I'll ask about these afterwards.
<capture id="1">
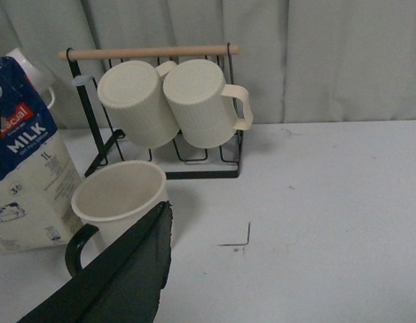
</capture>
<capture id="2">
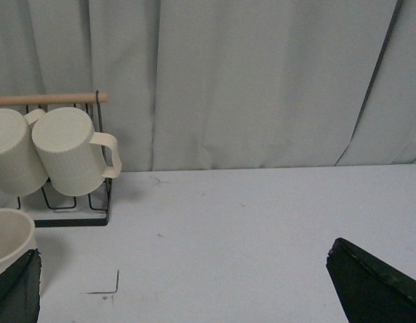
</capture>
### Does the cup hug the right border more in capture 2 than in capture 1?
no

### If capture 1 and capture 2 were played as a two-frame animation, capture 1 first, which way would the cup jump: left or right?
left

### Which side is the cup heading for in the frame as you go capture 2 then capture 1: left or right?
right

